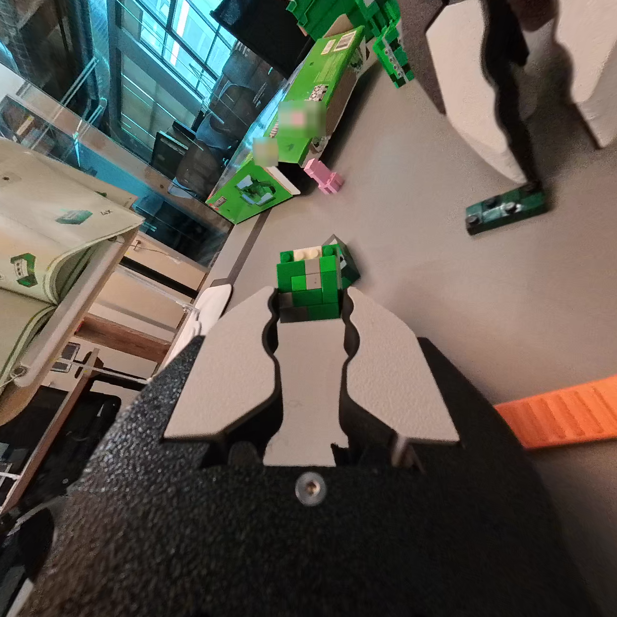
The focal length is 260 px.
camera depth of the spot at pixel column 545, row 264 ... 11.2 cm.
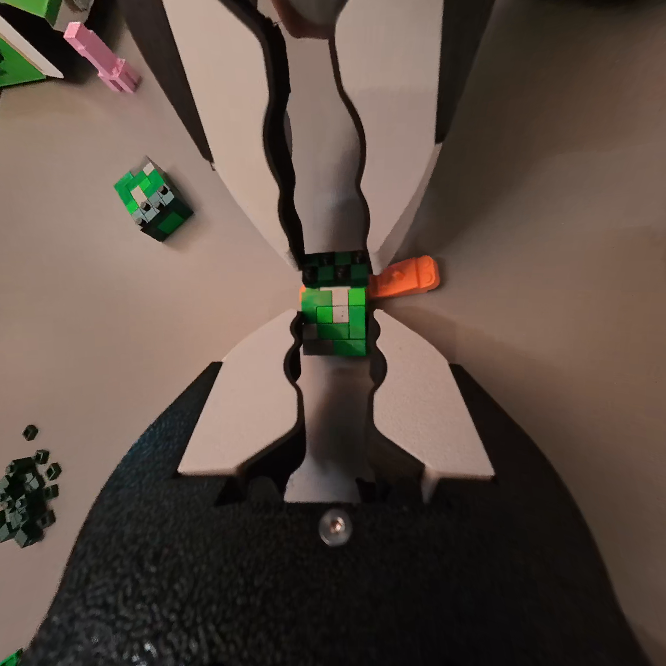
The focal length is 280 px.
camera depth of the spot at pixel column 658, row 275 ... 12.1 cm.
